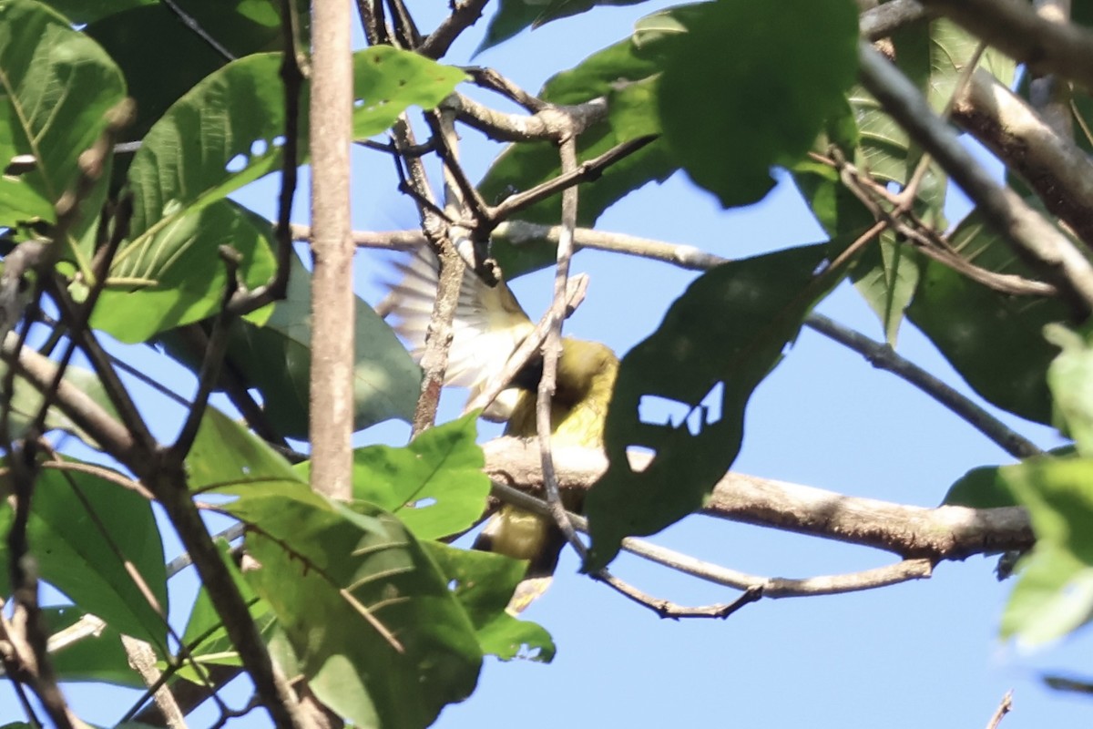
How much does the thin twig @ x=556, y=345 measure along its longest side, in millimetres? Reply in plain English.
The true length of the thin twig @ x=556, y=345, not its pixel size, is 182 millimetres.
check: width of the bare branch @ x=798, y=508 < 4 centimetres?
yes
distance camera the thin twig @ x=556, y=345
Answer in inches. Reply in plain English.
The thin twig @ x=556, y=345 is at a depth of 31 inches.
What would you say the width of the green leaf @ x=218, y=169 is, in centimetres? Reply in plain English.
A grasp on the green leaf @ x=218, y=169 requires a jaw opening of about 6 centimetres.
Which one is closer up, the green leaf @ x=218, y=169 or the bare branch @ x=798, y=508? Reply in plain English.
The green leaf @ x=218, y=169 and the bare branch @ x=798, y=508 differ in depth, and the closer of them is the green leaf.
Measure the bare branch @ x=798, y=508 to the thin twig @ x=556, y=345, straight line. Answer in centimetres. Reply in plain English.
The distance of the bare branch @ x=798, y=508 from the thin twig @ x=556, y=345 is about 13 centimetres.
